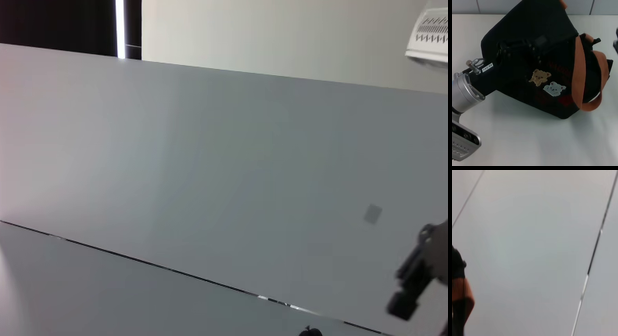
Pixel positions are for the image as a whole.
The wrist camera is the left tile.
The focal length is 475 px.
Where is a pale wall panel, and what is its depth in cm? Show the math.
Position in the image: (215, 184)
Endpoints: (214, 281), (238, 72)
Size in pixels = √((238 − 214)² + (281 − 72)²) = 210 px
Real size ≈ 38.9 cm
Distance from the camera = focal length × real size ÷ size in pixels = 475 × 38.9 ÷ 210 = 88.0 cm
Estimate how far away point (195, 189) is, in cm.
88.3
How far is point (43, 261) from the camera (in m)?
0.931
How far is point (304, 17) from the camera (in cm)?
201.0
